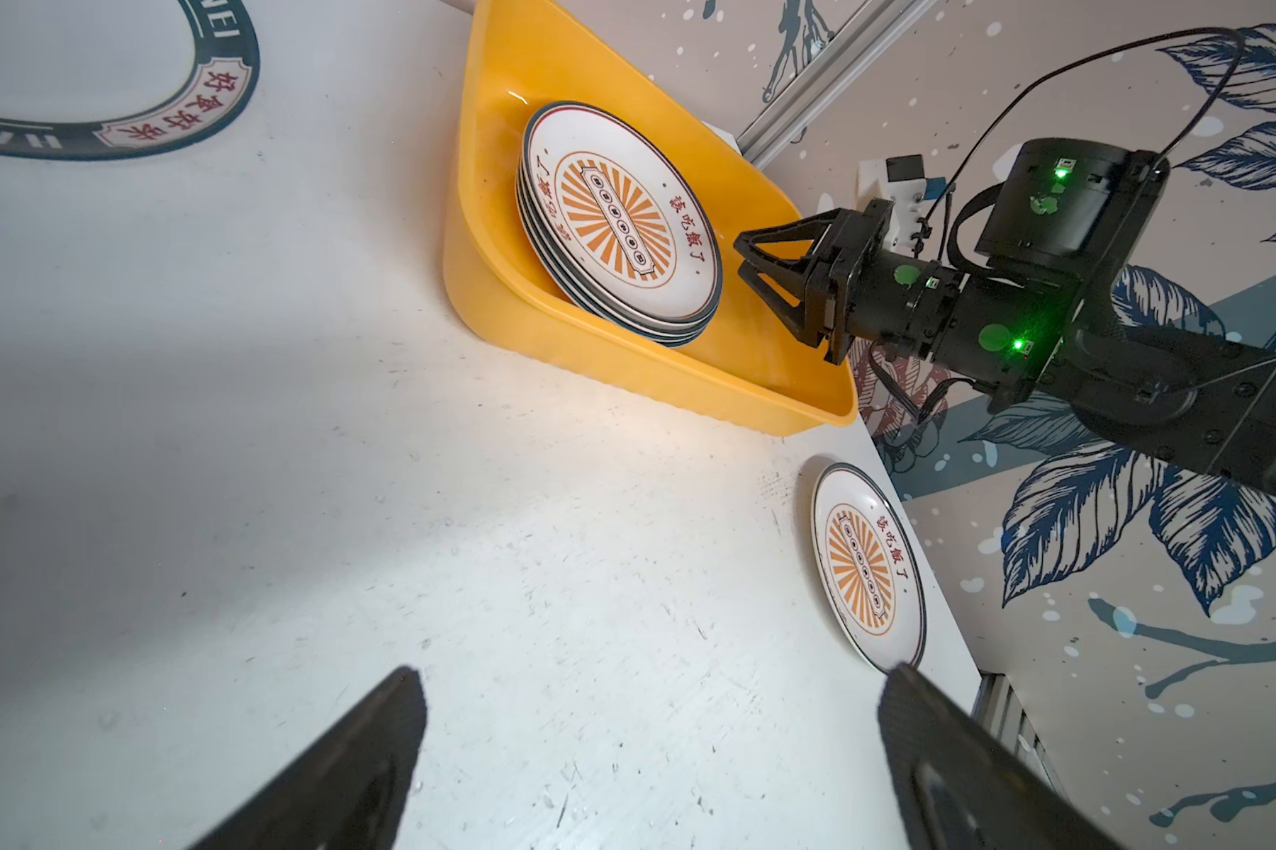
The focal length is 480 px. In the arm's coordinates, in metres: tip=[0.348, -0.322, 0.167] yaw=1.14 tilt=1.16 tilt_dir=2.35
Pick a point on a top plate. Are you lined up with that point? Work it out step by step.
Top plate: at (622, 214)
Going straight down, the gripper lands at: (407, 716)
Error right in the picture ≈ 0.066 m
Error up in the picture ≈ 0.307 m
Picture right, in the arm's axes = (cos(yaw), sin(yaw)) = (cos(1.14), sin(1.14)) = (0.418, 0.909)
Picture up, in the arm's axes = (-sin(yaw), cos(yaw)) = (-0.909, 0.418)
Move = error right × picture right + error up × picture up = 0.066 × (0.418, 0.909) + 0.307 × (-0.909, 0.418) = (-0.251, 0.188) m
Goal = tip + move = (0.348, -0.322) + (-0.251, 0.188) = (0.097, -0.134) m
Length of the move = √((-0.251)² + 0.188²) = 0.314 m
Lined up (within 0.02 m)? 0.314 ≥ 0.02, so no
